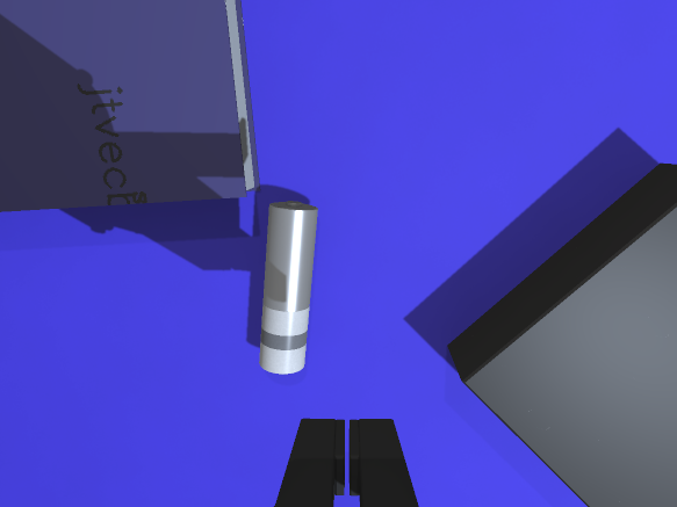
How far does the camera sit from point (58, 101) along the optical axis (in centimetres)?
16.4

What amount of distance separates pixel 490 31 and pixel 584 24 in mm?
33

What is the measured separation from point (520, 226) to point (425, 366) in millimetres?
69

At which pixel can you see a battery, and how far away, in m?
[287,285], 0.181 m

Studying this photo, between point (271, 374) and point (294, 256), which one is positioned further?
point (271, 374)

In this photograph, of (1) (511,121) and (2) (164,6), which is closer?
(2) (164,6)

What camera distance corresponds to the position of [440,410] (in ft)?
0.685

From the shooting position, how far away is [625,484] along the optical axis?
0.577 ft

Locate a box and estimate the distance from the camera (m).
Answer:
(616,354), 0.165 m

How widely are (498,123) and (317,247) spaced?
8.4cm

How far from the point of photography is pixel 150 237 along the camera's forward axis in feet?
0.650

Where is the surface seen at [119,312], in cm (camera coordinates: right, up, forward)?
(-9.3, -2.5, 20.6)

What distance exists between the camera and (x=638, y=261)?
15.7 centimetres

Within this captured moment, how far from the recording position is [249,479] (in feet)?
0.727

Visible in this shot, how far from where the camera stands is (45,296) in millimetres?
206

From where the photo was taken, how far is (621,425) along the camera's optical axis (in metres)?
0.171

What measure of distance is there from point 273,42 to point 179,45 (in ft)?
0.118

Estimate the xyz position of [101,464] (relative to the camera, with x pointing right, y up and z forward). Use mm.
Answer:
(-108, -96, 224)
